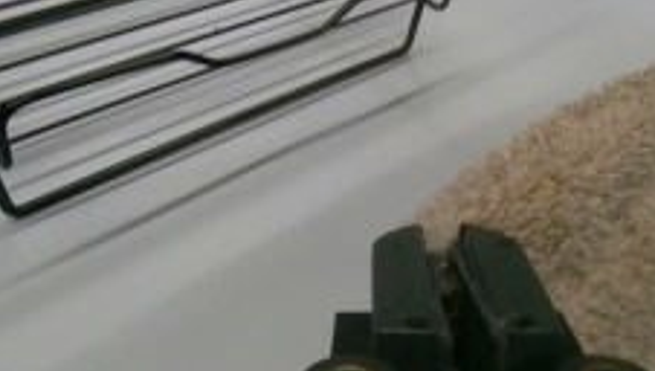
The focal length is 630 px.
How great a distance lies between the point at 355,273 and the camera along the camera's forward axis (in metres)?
0.223

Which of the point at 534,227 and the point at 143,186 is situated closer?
the point at 534,227

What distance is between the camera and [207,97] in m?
0.281

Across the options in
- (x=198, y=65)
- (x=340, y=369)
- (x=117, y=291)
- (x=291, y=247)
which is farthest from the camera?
(x=198, y=65)

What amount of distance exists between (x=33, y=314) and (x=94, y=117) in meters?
0.094

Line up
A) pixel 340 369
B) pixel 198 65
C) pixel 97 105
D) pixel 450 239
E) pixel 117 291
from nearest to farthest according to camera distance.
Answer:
pixel 340 369 < pixel 450 239 < pixel 117 291 < pixel 97 105 < pixel 198 65

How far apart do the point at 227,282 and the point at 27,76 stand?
0.136 meters

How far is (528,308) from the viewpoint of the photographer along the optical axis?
0.249ft

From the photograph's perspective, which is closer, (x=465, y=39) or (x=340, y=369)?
(x=340, y=369)

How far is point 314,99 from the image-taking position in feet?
0.949

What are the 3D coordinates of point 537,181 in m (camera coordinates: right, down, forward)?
(0.039, -0.001, 0.115)

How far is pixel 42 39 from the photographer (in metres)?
0.296

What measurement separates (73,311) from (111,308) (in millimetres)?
11

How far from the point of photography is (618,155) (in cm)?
12.6

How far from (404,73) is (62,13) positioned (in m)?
0.164

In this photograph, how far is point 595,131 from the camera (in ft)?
0.425

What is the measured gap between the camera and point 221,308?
20.8 centimetres

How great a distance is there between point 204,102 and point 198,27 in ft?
0.186

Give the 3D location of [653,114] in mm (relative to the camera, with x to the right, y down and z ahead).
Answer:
(72, -16, 135)

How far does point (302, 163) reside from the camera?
10.22 inches

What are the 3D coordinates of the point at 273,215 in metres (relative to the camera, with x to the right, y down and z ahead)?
(-0.020, 0.012, 0.238)

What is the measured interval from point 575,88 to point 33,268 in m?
0.262

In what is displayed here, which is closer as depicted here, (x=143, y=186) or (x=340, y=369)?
(x=340, y=369)
